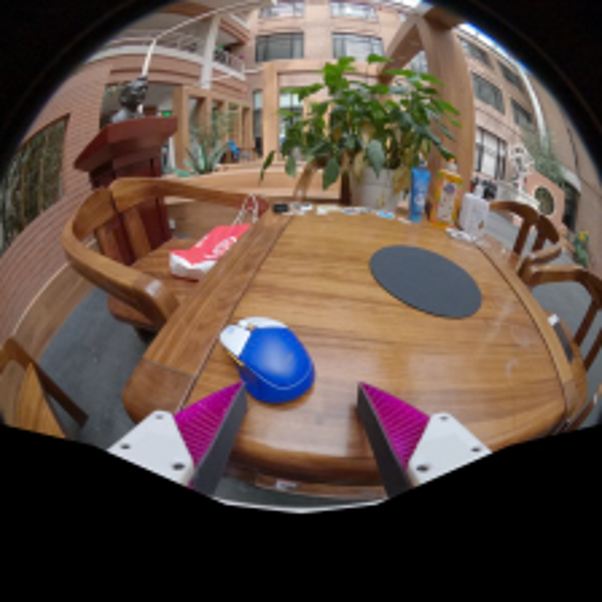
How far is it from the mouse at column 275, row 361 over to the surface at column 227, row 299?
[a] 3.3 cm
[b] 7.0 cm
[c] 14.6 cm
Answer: c
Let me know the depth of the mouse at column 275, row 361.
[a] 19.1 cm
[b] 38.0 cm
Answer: a
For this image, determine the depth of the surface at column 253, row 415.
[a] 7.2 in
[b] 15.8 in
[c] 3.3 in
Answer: a
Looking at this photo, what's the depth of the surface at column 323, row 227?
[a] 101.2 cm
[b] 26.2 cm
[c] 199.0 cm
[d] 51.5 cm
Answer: d
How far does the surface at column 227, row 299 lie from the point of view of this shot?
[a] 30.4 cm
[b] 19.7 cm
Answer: a
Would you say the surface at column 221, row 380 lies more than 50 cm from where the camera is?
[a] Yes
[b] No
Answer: b
